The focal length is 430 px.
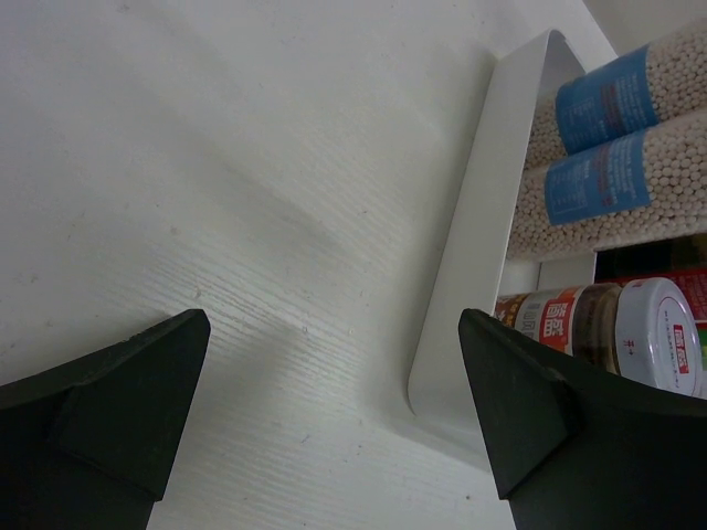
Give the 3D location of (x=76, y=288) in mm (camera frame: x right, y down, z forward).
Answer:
(-88, 6, 141)

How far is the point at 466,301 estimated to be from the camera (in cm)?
21.1

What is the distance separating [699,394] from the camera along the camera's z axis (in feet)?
0.62

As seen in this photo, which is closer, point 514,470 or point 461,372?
point 514,470

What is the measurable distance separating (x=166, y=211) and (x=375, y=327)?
108 mm

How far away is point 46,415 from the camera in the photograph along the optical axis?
72 mm

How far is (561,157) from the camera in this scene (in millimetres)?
276

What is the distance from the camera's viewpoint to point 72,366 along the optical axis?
9.4 centimetres

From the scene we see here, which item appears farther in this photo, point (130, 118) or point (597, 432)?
point (130, 118)

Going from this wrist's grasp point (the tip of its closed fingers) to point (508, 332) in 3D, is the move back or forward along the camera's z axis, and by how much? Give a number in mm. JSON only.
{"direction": "back", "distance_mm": 34}

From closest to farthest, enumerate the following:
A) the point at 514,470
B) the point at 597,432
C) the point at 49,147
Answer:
the point at 597,432 → the point at 514,470 → the point at 49,147

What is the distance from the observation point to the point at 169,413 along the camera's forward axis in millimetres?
120

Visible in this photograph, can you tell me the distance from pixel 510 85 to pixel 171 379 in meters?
0.27

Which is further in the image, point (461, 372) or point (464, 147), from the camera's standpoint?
point (464, 147)

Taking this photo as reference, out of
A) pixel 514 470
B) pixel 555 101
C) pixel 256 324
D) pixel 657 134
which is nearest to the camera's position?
pixel 514 470

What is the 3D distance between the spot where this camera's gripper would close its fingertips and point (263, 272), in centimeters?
4.6

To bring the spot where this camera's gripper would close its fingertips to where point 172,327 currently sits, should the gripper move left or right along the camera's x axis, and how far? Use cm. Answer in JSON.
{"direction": "left", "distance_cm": 4.5}

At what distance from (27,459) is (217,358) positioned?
0.10 m

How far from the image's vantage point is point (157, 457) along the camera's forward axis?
11.2 cm

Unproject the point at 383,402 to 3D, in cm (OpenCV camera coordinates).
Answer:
(1.9, 6.4, 20.8)

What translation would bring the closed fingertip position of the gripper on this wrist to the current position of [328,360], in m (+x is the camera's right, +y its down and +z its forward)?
(-0.003, 0.024, 0.044)

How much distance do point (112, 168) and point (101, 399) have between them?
96 mm

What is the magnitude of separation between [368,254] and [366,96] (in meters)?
0.09

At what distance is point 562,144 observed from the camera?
26.9cm

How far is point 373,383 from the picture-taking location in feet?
0.68

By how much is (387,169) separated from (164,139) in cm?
11.5

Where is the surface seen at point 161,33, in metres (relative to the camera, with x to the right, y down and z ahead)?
(-0.073, -0.095, 0.170)
